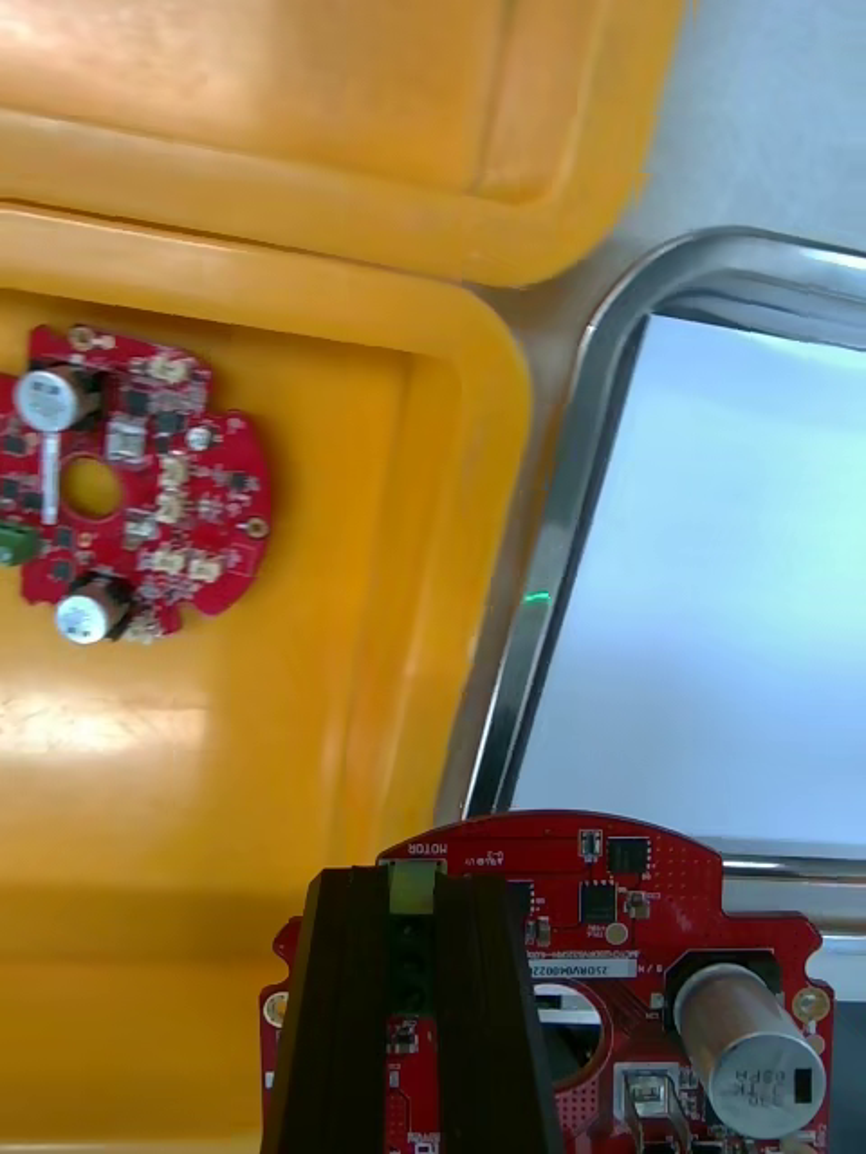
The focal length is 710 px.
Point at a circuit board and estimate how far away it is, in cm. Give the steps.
Pixel: (193, 498)
Edges: (135, 338), (135, 639)
Size in the image = 639 - 338 = 301 px
Real size ≈ 8.9 cm
Distance = focal length * real size / size in the image = 710 * 8.9 / 301 = 21.0 cm
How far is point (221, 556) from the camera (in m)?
0.212
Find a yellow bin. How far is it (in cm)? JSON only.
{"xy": [148, 848], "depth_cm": 27.3}
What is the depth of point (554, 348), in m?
0.214
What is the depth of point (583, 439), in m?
0.201
